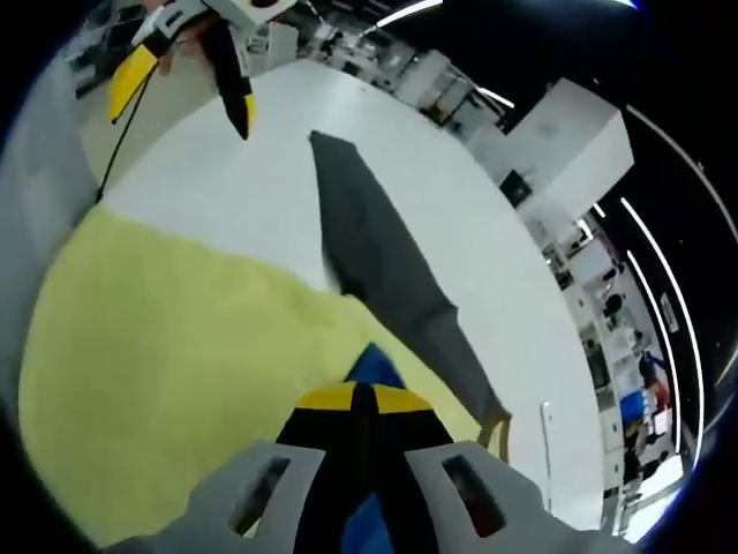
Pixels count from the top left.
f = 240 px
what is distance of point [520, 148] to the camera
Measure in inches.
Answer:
87.7 in.
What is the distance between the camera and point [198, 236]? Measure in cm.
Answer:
15.7 cm.
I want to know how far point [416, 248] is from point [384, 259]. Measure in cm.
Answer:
6.5 cm.
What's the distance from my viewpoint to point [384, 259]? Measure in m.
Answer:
0.254 m.
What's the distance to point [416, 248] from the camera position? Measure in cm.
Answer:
29.9 cm.
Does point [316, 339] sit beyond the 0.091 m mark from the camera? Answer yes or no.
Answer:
Yes.
